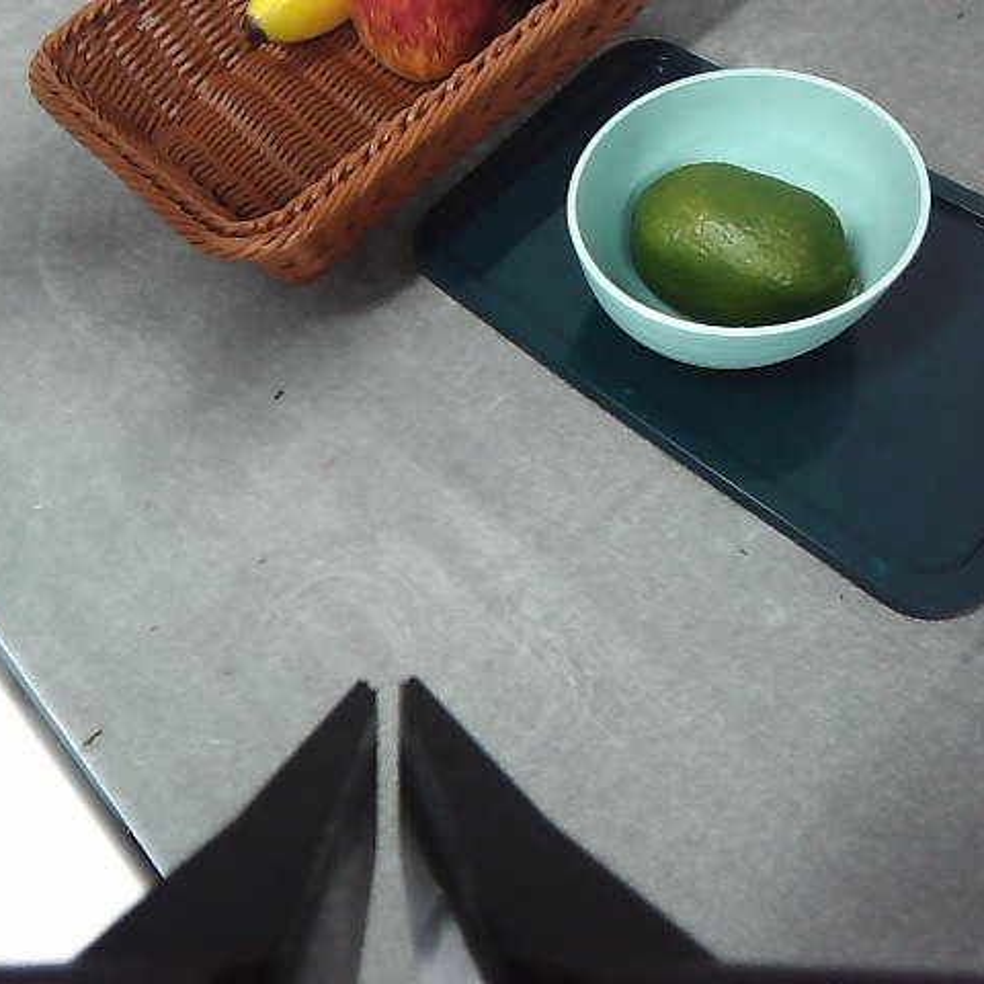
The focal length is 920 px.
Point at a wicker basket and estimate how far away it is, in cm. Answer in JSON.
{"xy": [269, 152], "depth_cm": 45.1}
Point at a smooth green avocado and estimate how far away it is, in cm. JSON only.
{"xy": [732, 244], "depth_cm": 32.1}
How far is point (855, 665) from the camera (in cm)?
30.7
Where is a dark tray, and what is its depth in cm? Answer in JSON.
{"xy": [874, 445], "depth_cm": 33.4}
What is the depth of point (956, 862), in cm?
27.8
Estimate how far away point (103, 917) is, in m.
0.319
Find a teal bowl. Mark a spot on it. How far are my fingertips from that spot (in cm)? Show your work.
Where the fingertips would meet: pixel (390, 711), depth ≈ 12.3 cm
Teal bowl: pixel (798, 128), depth ≈ 34.8 cm
Forward = object depth - fingertip depth = 34.8 - 12.3 = 22.5 cm
Right of the fingertips ≈ 15.5 cm
Down from the fingertips ≈ -16.5 cm
Straight-line distance = √(forward² + right² + down²) = √(22.5² + 15.5² + (-16.5)²) = 31.9 cm
